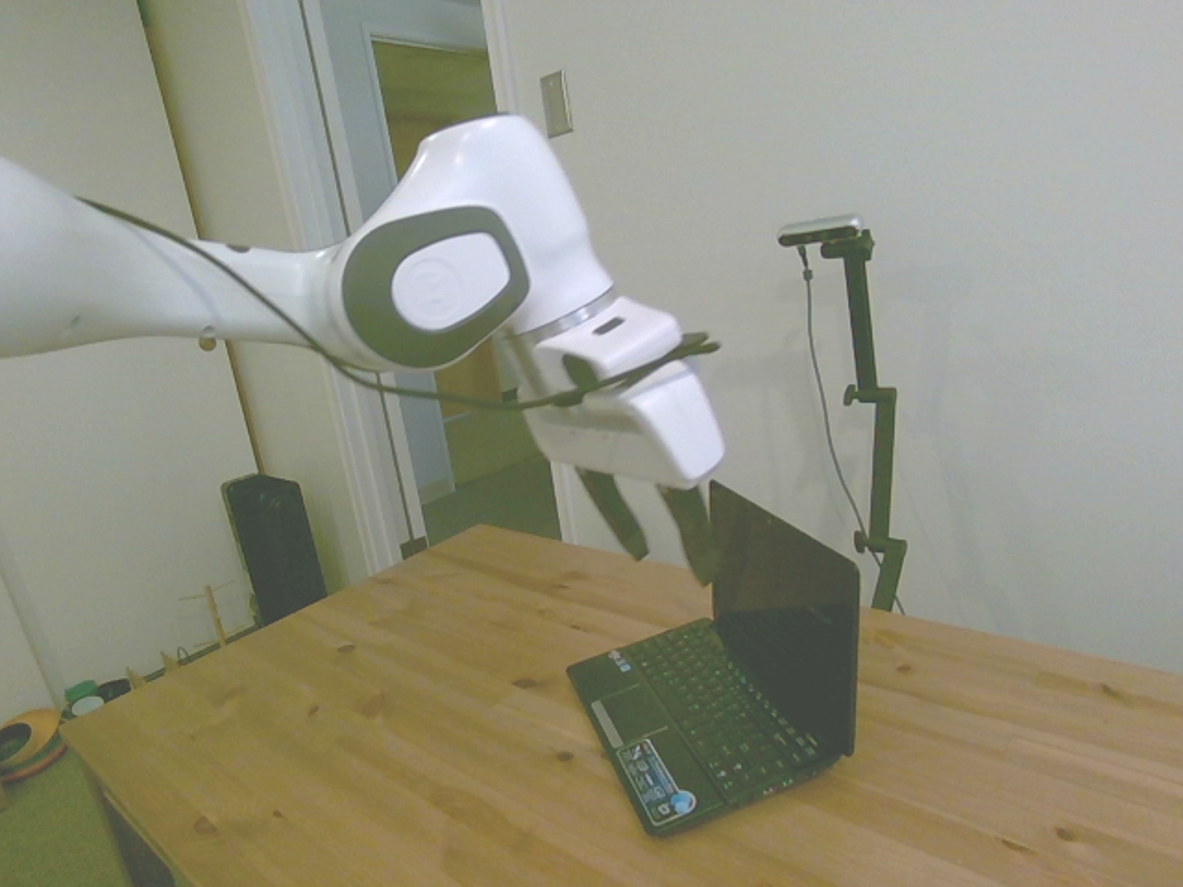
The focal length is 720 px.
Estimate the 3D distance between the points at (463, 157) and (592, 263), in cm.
10.0
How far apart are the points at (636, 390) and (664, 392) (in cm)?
1.7
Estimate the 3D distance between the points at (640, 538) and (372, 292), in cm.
30.0
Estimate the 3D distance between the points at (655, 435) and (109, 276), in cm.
31.9
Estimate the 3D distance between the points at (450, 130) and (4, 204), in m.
0.217
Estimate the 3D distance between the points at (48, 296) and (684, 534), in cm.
38.3
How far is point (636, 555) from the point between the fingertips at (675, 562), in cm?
4.1
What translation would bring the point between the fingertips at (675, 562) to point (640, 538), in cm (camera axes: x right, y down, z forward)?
-2.5, -1.5, 3.0
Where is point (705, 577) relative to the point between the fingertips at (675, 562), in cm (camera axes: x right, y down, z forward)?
1.5, 0.3, -4.7
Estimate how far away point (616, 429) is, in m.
0.481
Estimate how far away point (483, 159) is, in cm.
41.9
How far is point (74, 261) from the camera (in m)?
0.362
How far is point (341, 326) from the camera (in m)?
0.422
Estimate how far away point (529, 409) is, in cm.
57.9
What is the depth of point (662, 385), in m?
0.427
